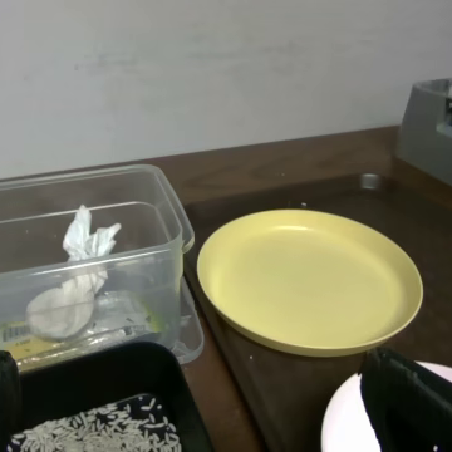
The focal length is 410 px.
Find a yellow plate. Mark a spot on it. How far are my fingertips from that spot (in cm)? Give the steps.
Where the fingertips would meet: at (184, 371), depth ≈ 9.5 cm
Yellow plate: at (312, 283), depth ≈ 35.8 cm
Forward = object depth - fingertip depth = 35.8 - 9.5 = 26.3 cm
Right of the fingertips ≈ 11.0 cm
Down from the fingertips ≈ 1.6 cm
Total distance = sqrt(forward^2 + right^2 + down^2) = sqrt(26.3^2 + 11.0^2 + 1.6^2) = 28.6 cm
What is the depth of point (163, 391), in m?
0.262
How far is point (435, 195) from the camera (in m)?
0.489
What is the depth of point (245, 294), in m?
0.348
